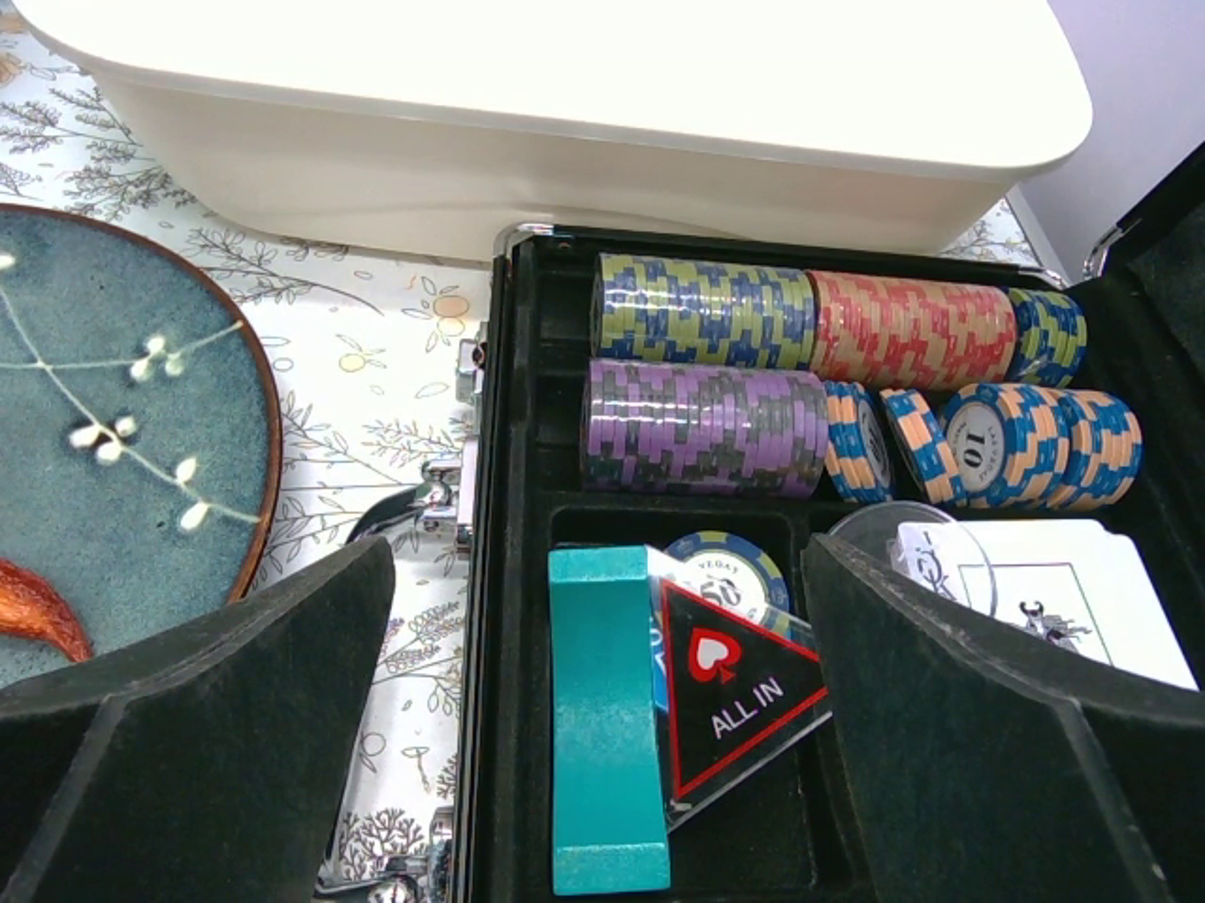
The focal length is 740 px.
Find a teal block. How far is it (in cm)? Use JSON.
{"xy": [609, 809], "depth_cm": 16.1}
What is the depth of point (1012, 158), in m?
0.226
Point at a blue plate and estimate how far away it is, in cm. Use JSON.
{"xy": [140, 437], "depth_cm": 21.1}
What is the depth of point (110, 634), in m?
0.180
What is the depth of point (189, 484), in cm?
20.2
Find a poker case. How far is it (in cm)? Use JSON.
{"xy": [780, 838], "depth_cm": 18.1}
